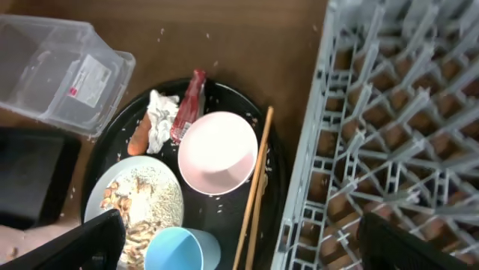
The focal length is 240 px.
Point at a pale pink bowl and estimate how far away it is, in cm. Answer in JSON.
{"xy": [218, 145], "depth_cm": 38.9}
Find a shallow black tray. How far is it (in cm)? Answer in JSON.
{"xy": [220, 223], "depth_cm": 35.8}
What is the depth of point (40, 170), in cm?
49.7
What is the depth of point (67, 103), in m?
0.416
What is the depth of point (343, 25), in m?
0.373
